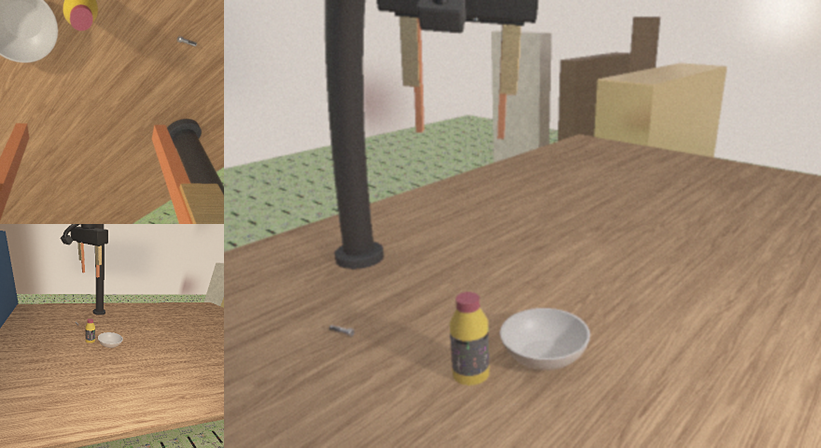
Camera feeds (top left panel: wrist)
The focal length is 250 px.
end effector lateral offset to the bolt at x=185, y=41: Right 176 mm.
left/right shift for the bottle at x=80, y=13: Left 15 mm.
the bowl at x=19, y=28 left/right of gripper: Left.
